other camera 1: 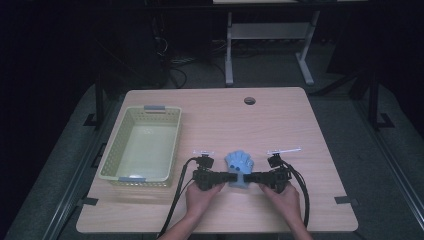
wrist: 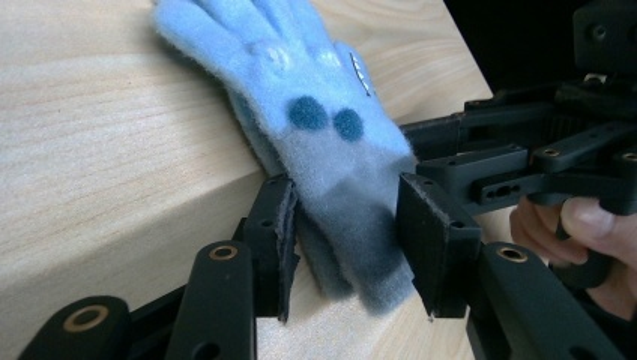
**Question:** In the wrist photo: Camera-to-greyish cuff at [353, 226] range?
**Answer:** ~94 millimetres.

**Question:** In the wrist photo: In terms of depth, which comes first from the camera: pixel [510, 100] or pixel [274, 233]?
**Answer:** Pixel [274, 233].

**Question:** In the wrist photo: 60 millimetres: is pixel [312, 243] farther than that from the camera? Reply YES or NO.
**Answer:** YES.

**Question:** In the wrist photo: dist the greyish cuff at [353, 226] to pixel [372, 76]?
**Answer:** ~123 millimetres.

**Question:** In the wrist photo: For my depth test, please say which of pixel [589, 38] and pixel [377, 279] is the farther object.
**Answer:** Pixel [589, 38].

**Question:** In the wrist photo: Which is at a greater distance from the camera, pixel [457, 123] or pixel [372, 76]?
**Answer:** Pixel [372, 76].

